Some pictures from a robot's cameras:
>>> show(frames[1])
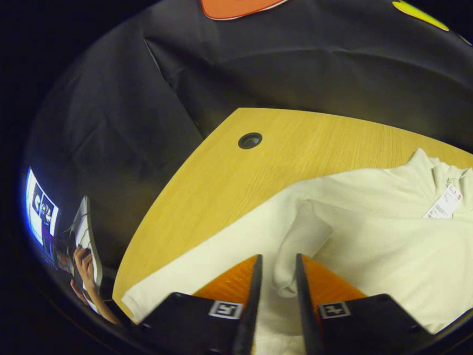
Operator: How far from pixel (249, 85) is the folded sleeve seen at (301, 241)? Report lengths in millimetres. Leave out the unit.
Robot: 462
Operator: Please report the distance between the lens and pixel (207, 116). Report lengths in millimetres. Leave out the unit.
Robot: 662
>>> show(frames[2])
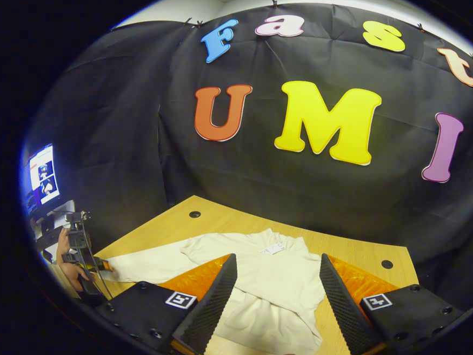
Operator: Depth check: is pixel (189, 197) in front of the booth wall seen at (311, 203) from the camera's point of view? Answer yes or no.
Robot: no
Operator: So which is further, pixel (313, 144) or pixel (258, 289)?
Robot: pixel (313, 144)
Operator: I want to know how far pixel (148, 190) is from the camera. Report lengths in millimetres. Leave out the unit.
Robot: 911
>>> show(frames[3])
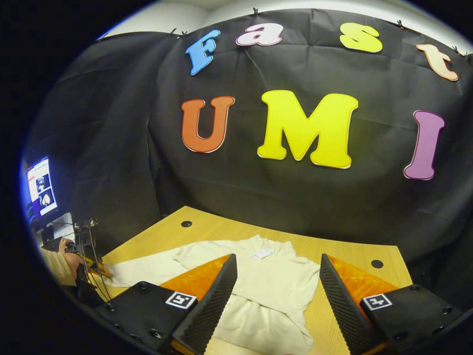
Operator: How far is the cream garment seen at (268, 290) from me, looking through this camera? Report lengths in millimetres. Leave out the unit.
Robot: 396
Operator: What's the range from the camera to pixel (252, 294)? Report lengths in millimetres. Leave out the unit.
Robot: 384
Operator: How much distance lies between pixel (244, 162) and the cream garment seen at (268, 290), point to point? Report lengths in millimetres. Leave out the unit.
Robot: 564
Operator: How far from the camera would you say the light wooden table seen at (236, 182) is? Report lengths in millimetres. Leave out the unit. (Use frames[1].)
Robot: 316
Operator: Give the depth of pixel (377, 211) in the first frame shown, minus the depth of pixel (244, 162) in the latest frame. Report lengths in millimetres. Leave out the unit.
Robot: -579
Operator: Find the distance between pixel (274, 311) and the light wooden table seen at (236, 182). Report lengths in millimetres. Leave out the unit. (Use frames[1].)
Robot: 246
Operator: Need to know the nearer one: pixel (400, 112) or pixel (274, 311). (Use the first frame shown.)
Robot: pixel (274, 311)
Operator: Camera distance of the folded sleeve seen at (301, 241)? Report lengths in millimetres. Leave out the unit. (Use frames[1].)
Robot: 157
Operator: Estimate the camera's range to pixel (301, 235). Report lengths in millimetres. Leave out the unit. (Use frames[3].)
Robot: 693
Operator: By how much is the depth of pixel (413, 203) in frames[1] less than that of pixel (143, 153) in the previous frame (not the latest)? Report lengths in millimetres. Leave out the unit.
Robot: 715
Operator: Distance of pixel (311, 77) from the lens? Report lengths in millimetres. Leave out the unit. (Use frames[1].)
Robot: 306
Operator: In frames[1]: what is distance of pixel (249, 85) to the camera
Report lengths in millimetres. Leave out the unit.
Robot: 428
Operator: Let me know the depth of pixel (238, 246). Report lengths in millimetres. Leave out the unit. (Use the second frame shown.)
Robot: 563
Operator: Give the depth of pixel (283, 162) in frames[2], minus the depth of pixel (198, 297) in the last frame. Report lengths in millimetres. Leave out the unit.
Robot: 579
